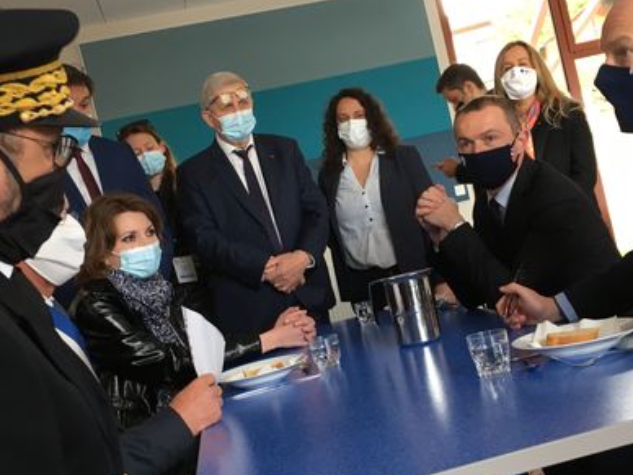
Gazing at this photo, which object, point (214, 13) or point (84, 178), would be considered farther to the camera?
point (214, 13)

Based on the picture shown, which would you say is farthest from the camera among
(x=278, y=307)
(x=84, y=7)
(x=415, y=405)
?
(x=84, y=7)

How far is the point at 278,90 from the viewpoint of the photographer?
662 cm

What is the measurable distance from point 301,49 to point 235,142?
11.4 feet

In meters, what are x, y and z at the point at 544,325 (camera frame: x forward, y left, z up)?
(1.69, -0.46, -0.18)

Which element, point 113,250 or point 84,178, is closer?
point 113,250

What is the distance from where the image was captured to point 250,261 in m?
3.14

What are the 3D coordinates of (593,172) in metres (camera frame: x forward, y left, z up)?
(3.76, -1.25, 0.29)

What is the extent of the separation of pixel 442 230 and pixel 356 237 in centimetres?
109

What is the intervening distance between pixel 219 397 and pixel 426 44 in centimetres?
550

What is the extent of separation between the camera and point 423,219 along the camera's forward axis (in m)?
2.39

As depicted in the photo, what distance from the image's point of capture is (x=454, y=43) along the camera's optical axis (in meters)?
6.91

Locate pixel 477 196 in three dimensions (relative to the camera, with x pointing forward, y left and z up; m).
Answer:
(2.67, -0.51, 0.13)

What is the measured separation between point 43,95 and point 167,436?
0.79 m

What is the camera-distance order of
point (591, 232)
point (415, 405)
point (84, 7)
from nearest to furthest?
1. point (415, 405)
2. point (591, 232)
3. point (84, 7)

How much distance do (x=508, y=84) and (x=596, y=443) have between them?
9.51 ft

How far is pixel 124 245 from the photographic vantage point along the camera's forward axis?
2367mm

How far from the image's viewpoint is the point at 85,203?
3.25 m

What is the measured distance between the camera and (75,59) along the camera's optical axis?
6495 mm

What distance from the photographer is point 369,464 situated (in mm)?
1130

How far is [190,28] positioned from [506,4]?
2.60 m

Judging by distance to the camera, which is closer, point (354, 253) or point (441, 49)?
point (354, 253)

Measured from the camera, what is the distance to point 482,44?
6.93 m
